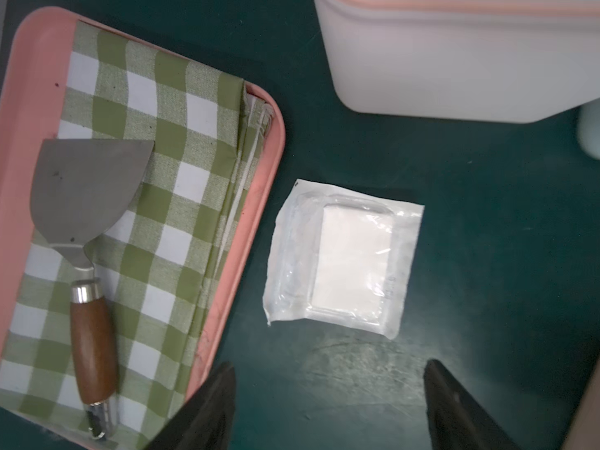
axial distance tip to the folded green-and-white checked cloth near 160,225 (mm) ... 130
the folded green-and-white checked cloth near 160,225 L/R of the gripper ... left
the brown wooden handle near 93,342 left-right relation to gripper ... left
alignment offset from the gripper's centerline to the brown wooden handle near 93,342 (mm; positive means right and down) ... [-176, 78]
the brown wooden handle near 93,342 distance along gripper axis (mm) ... 86
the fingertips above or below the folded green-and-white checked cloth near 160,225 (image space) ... below
